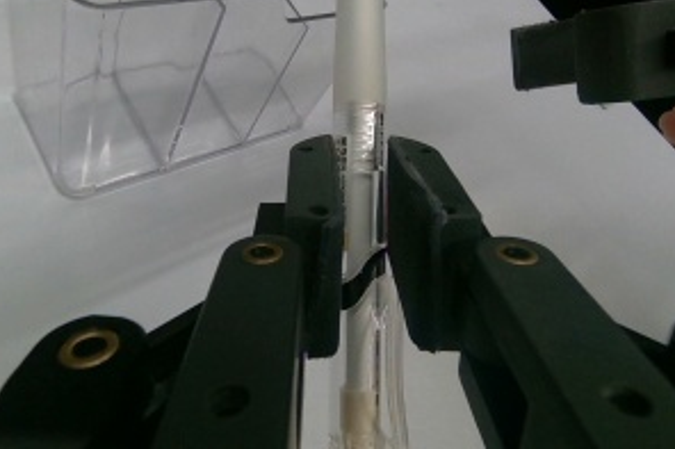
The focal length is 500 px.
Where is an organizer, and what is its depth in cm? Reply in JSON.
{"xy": [156, 44], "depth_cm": 14.1}
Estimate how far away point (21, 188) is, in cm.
18.9
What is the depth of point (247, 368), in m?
0.053
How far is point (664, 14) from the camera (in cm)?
12.0
